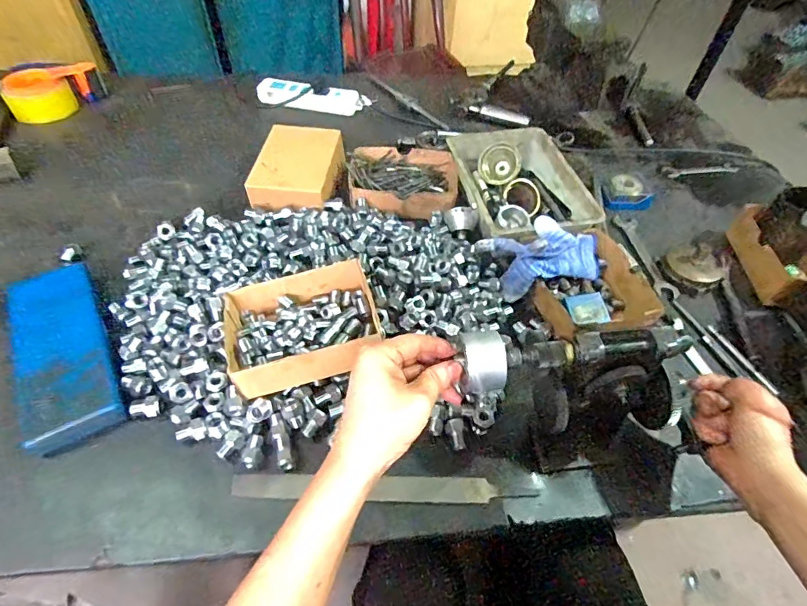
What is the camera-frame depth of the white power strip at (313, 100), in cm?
91.6
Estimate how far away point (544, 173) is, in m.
0.68
